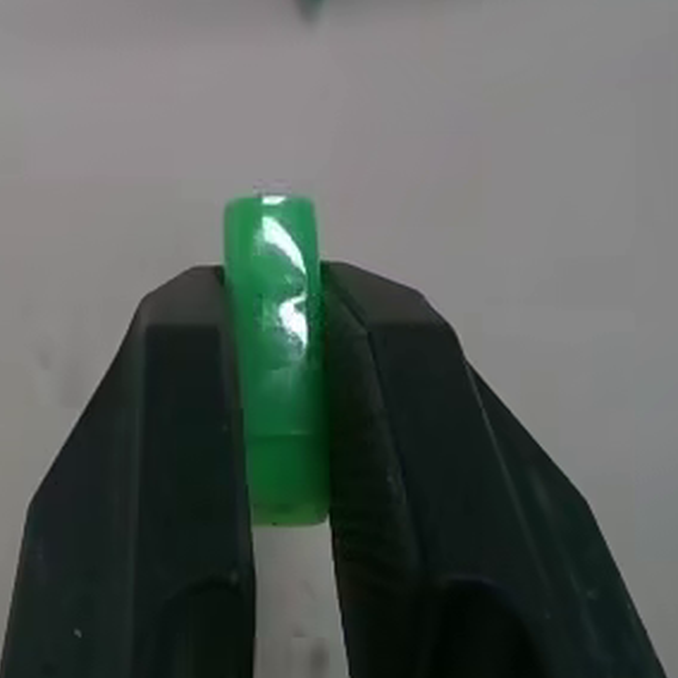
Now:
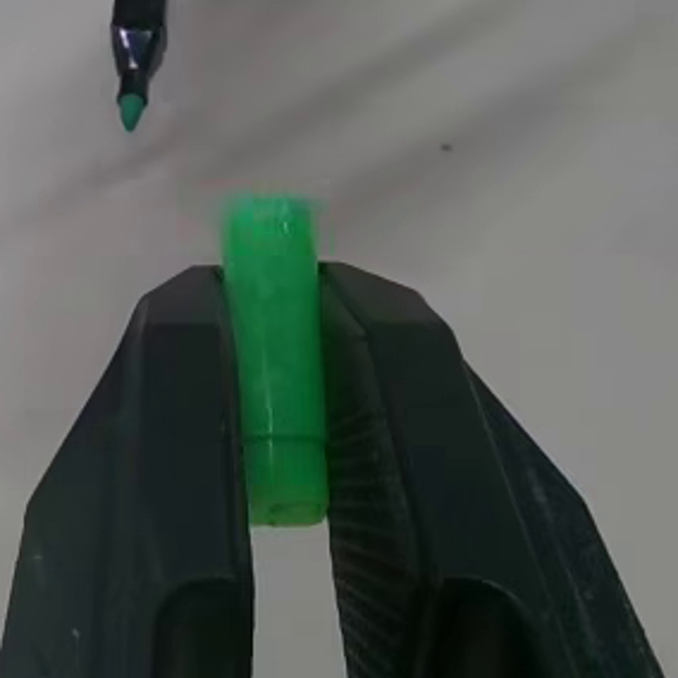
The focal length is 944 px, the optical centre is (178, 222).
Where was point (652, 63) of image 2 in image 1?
out of view
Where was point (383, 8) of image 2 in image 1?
out of view
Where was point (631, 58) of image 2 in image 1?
out of view
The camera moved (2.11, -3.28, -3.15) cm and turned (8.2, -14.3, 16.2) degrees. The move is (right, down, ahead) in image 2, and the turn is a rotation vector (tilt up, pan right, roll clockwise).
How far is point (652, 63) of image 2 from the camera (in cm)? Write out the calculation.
In image 1: out of view, so can't triangulate
Depth by eye ≈ 19.6 cm
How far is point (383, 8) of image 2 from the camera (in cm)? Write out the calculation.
In image 1: out of view, so can't triangulate
Depth by eye ≈ 26.2 cm
